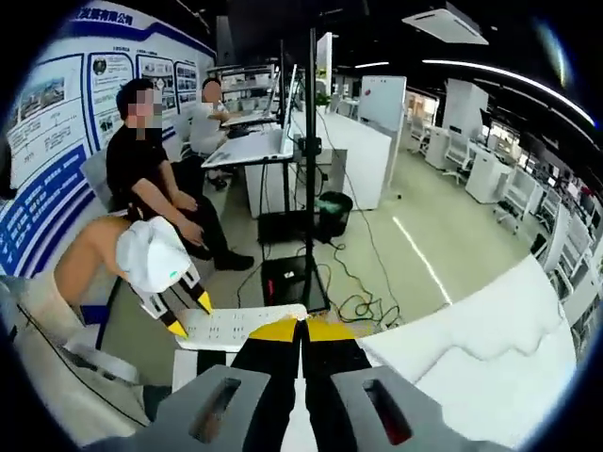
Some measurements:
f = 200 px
Q1. Depth to the strip at column 241, row 325, please. Tell me briefly.
A1. Looks like 28 cm.

Q2. Work out how far the point at column 324, row 282 is from the camera's viewpoint. Tell me briefly.
A2. Roughly 124 cm.

Q3. From the camera's point of view, is the black stand pole at column 311, row 141 more than 30 cm away?
A3. Yes.

Q4. In this photo, does the box at column 287, row 278 lie less than 86 cm from the point the shot was taken from?
A4. No.

Q5. 200 cm — is the point at column 397, row 254 closer than that to the camera?
A5. Yes.

